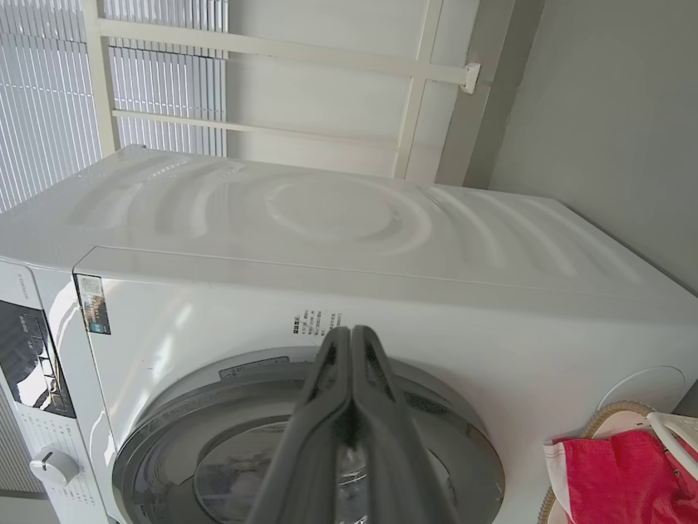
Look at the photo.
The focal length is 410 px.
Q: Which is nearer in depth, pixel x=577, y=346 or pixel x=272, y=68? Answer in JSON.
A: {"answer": "pixel x=577, y=346"}
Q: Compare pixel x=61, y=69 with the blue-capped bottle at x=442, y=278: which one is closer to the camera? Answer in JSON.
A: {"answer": null}
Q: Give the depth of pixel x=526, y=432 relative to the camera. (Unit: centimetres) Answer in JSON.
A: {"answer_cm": 49.9}
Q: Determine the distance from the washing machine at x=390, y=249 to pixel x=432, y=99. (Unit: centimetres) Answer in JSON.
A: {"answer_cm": 86.4}
